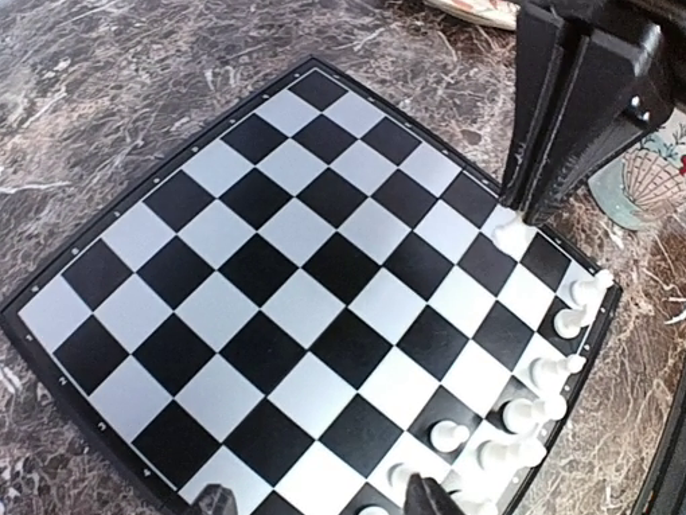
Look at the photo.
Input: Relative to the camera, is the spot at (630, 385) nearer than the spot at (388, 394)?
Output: No.
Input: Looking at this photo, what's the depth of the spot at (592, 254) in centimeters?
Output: Looking through the camera, the spot at (592, 254) is about 30.9 cm away.
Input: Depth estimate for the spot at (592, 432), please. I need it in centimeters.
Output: The z-distance from the camera to the spot at (592, 432) is 25.1 cm.
